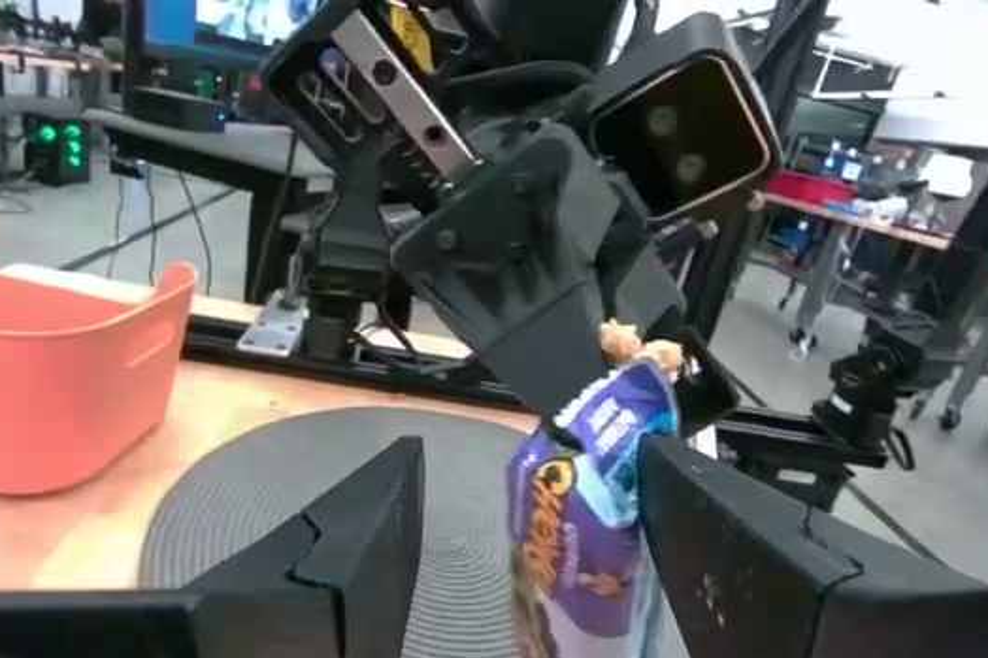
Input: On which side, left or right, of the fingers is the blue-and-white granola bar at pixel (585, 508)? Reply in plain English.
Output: Right!
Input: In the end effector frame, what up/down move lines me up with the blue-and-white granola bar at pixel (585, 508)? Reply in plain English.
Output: Nudge it 0.5 inches down.
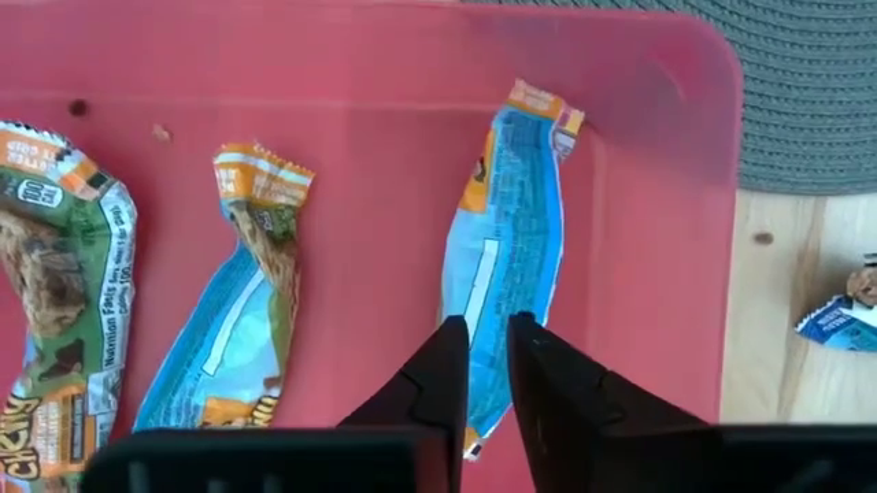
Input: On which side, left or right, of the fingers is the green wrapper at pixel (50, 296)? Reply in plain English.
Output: Left!
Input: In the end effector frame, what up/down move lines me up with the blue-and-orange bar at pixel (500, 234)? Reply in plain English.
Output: Nudge it 0.5 inches up.
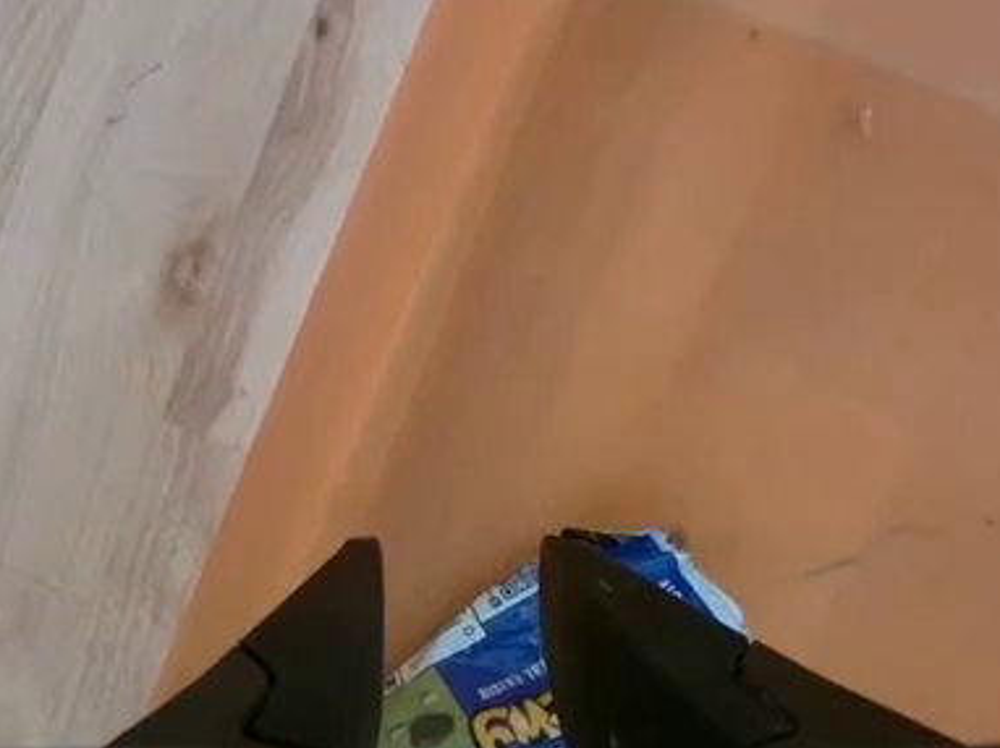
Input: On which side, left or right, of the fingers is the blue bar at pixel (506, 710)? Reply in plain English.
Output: Right!
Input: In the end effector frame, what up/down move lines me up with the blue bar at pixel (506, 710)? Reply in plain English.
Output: Nudge it 1.9 inches down.
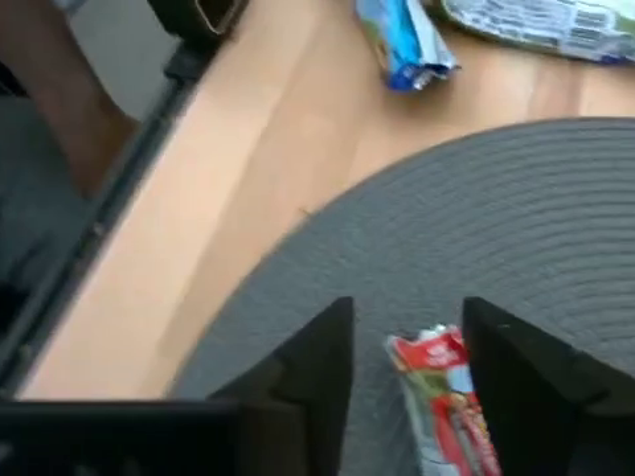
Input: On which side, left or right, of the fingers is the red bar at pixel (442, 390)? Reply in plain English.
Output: Right!
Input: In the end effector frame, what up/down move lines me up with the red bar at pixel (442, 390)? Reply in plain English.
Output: Nudge it 1.6 inches down.
